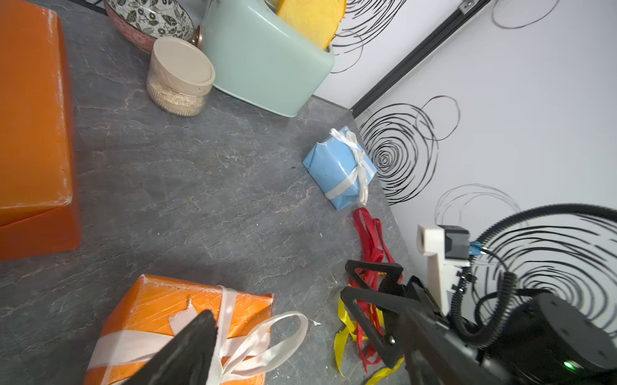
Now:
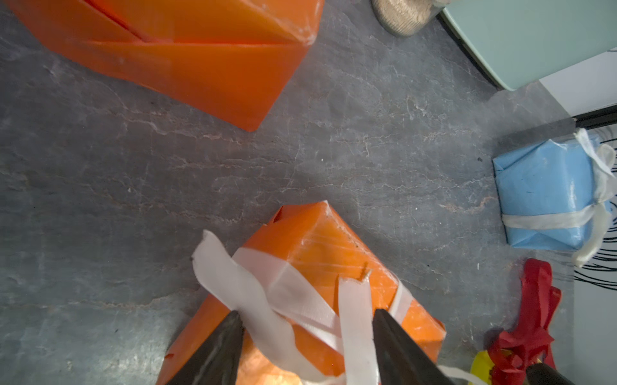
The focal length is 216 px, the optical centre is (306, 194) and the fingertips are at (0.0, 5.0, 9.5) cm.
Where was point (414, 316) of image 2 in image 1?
[242, 303]
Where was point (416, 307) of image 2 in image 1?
[242, 297]
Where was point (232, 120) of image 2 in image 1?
[50, 251]
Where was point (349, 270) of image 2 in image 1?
[176, 307]
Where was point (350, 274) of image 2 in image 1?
[178, 309]
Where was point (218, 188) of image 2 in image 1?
[59, 309]
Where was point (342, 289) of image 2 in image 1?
[172, 322]
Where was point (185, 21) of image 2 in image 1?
out of view
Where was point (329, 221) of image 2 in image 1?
[148, 286]
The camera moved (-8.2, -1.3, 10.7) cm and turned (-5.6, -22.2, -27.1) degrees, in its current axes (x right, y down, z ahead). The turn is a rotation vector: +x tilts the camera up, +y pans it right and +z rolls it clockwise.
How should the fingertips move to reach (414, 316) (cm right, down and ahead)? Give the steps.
In image 1: (242, 303)
Lens distortion: small
Corrected for the turn = (242, 303) rotated by (5.6, 22.2, 27.1) degrees = (292, 254)
Disparity in x = 292 − 414 = -122 px
Pixels from centre = 292 − 306 = -14 px
Depth = (focal length × move right − pixels from centre × move ahead) / disparity = (216 × (-8.2) − (-14) × 10.7) / (-122) = (-1771.2 − (-149.8)) / (-122) = -1621.4 / (-122) = 13.3 cm
Right of the camera ≈ 6.7 cm
Down from the camera ≈ 7.0 cm
Offset = (right, down, depth) − fingertips = (6.7, 7.0, 13.3) − (0.0, 5.0, 9.5) = (6.7, 2.0, 3.8) cm
Between the fingers? no
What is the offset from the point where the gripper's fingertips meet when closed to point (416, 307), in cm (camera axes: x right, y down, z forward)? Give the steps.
In image 1: (242, 297)
Lens distortion: small
Corrected for the turn = (242, 297) rotated by (5.6, 22.2, 27.1) degrees = (294, 249)
Disparity in x = 294 − 416 = -122 px
Pixels from centre = 294 − 306 = -12 px
Depth = (focal length × move right − pixels from centre × move ahead) / disparity = (216 × (-8.2) − (-12) × 10.7) / (-122) = (-1771.2 − (-128.4)) / (-122) = -1642.8 / (-122) = 13.5 cm
Right of the camera ≈ 7.0 cm
Down from the camera ≈ 6.6 cm
Offset = (right, down, depth) − fingertips = (7.0, 6.6, 13.5) − (0.0, 5.0, 9.5) = (7.0, 1.6, 4.0) cm
Between the fingers? no
